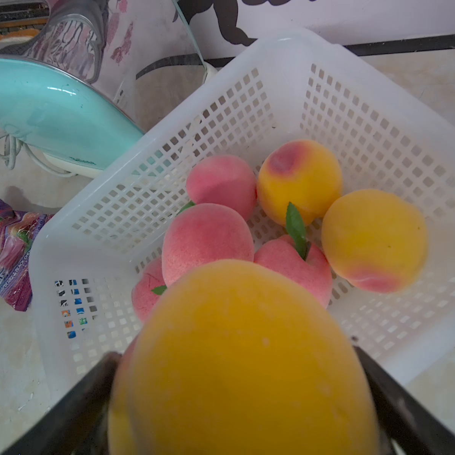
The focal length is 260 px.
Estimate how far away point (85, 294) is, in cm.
27.5
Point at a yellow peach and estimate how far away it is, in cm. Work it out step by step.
Pixel: (373, 226)
Opposite edges: (361, 288), (387, 192)
Size in the image = sqrt((387 - 361)^2 + (288 - 192)^2) = 99 px
True size ≈ 7.6 cm
Distance from the camera = focal length * true size / size in the image = 260 * 7.6 / 99 = 20.0 cm
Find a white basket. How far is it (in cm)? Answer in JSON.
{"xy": [295, 89], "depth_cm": 27.2}
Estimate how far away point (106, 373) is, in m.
0.080
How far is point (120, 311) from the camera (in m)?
0.301
